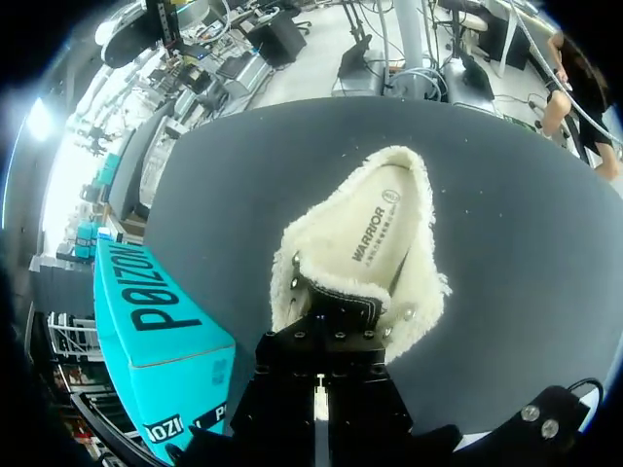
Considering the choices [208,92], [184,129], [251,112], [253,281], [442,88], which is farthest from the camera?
[208,92]

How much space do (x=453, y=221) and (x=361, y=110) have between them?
18.2 centimetres

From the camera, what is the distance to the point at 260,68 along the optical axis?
1249mm

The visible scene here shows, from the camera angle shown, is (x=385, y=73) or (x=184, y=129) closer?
(x=385, y=73)

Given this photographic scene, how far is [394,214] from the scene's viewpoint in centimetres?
14.2

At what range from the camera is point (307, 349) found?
0.072 metres

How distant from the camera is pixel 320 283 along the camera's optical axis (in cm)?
10.4

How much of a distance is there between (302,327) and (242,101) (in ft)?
5.905

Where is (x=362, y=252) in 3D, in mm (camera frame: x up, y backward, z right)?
(-10, -140, 32)

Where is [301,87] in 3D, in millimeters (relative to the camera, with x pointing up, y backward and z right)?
(1087, -1201, -105)

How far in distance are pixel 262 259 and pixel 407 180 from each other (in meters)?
0.186

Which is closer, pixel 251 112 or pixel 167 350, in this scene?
pixel 167 350

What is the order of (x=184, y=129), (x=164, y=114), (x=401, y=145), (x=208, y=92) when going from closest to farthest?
(x=401, y=145), (x=164, y=114), (x=184, y=129), (x=208, y=92)

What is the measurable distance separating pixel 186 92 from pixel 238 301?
2747 mm

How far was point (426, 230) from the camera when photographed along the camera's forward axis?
0.117 m

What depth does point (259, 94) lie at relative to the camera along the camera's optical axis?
1.369m

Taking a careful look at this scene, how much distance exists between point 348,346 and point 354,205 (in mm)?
100

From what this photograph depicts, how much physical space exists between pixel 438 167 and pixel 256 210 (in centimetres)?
23.0

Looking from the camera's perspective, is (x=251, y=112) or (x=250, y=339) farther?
(x=251, y=112)

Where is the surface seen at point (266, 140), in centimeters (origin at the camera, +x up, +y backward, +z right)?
(14.9, -28.7, -7.6)

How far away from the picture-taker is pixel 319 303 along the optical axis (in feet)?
0.352

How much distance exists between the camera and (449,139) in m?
0.183

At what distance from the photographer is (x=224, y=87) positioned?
1.251m
